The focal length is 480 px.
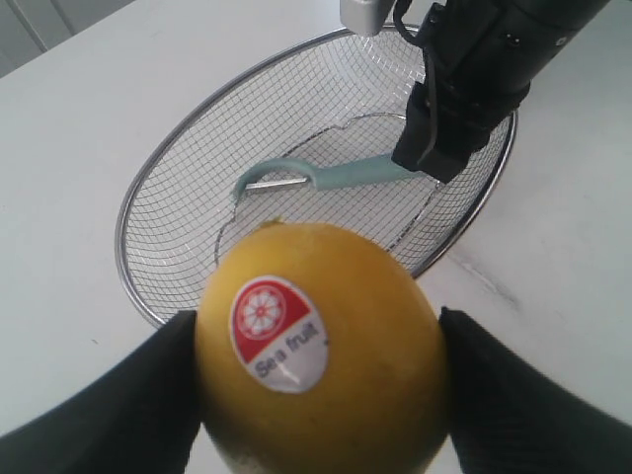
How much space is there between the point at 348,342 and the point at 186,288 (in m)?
0.29

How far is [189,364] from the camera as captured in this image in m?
0.10

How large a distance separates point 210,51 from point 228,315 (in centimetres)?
48.3

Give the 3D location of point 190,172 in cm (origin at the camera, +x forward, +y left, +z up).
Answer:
(41.2, 10.5, 3.6)

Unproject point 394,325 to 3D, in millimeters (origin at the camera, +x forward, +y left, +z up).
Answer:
(99, -16, -22)

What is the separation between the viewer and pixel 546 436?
0.07 m

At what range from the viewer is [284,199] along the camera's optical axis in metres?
0.40

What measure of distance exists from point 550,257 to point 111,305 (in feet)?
1.05

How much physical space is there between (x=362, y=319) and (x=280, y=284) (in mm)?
18

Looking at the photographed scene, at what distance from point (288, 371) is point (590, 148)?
38.1 cm

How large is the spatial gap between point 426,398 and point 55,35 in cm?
102.6

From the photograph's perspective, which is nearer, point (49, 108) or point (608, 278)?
point (608, 278)

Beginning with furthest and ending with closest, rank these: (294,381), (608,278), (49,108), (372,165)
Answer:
(49,108) → (372,165) → (608,278) → (294,381)

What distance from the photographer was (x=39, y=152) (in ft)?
1.56

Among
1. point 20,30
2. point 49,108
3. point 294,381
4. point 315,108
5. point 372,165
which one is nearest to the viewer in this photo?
point 294,381

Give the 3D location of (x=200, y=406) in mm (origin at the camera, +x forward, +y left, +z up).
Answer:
(107, 25, -42)

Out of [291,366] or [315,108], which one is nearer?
[291,366]

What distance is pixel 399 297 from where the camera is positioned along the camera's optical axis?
10.3cm

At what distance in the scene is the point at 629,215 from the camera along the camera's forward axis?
35.1cm

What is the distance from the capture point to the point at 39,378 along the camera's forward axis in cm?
34.3

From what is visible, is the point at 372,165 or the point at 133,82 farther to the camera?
the point at 133,82

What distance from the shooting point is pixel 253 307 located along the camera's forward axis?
97mm

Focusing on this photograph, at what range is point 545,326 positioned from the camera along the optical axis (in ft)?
1.03
